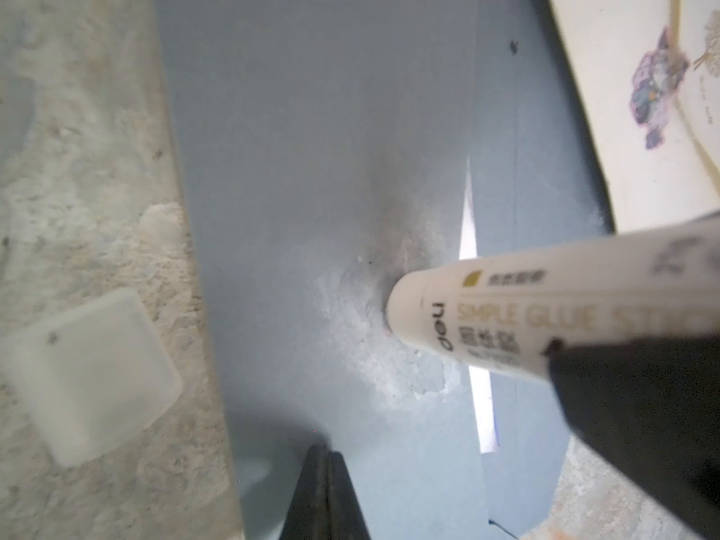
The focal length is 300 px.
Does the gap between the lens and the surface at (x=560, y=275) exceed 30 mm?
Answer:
yep
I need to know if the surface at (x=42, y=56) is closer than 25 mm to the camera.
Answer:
nope
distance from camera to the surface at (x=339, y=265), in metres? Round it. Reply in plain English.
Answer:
The surface at (x=339, y=265) appears at a camera distance of 0.09 m.
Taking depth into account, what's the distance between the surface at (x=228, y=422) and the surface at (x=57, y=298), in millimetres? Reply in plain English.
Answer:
The real-world distance between the surface at (x=228, y=422) and the surface at (x=57, y=298) is approximately 52 mm.
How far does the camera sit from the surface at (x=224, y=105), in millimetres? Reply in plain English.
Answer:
From the viewpoint of this photo, the surface at (x=224, y=105) is 74 mm away.
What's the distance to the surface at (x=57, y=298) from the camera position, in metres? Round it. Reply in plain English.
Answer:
The depth of the surface at (x=57, y=298) is 0.06 m.
